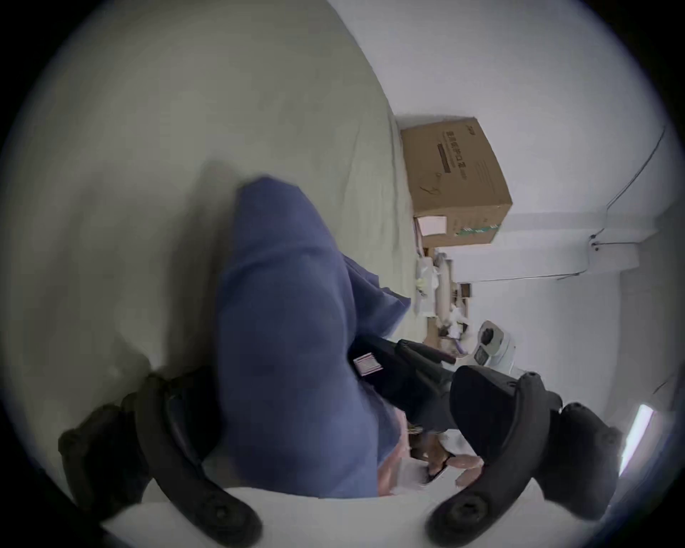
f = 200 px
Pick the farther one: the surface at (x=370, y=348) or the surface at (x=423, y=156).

The surface at (x=423, y=156).

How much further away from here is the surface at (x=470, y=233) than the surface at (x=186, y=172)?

929 millimetres.

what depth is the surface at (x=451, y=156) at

817 millimetres.

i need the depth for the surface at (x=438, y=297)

1277 millimetres.

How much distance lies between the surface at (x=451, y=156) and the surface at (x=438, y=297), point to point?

884 millimetres.

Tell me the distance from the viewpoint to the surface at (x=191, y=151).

66 millimetres.

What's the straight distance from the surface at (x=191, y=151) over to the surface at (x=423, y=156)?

1109 millimetres.

